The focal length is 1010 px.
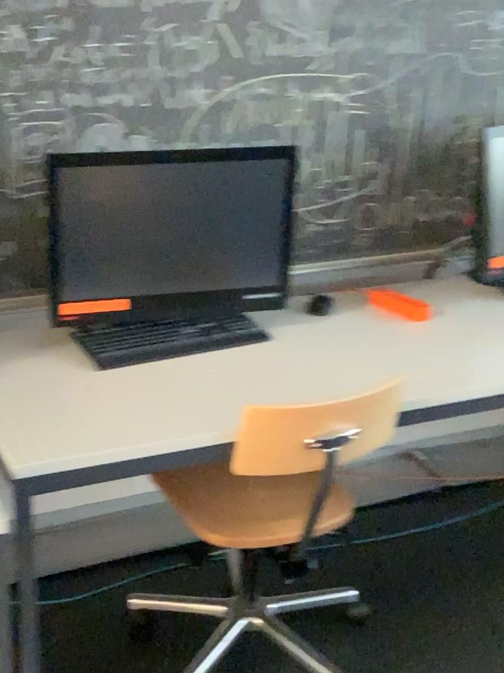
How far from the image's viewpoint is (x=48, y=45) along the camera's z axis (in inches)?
91.4

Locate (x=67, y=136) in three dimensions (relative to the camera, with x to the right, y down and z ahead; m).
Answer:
(-0.44, -0.48, 2.42)

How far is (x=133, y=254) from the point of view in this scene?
230 centimetres

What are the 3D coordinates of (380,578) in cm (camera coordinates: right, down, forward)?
(35, 67, 280)

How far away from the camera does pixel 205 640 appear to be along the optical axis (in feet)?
8.12

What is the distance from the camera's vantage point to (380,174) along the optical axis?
113 inches

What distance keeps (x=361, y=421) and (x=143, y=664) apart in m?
0.86

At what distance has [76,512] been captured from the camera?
2921 millimetres

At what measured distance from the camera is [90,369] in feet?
7.25

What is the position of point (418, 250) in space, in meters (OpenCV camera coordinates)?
(0.48, -0.25, 2.99)

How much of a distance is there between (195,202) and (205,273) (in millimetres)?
172

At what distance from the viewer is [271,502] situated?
2.22 meters

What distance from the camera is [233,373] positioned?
7.32 feet

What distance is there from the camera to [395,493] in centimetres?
325
